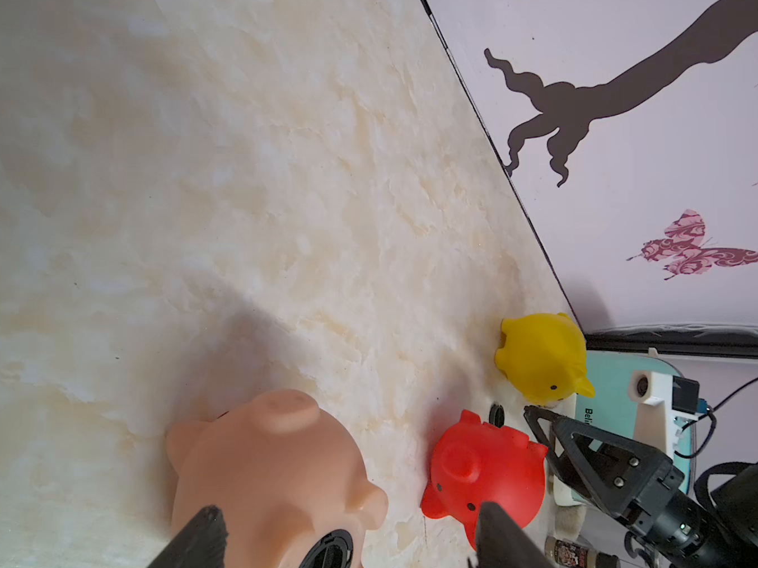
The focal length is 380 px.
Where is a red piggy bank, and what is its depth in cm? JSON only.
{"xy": [485, 460], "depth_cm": 36.1}
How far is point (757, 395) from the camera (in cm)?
72.0
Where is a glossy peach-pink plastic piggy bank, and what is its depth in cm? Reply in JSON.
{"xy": [272, 462], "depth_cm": 17.1}
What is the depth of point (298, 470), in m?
0.17
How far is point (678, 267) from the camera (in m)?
0.69
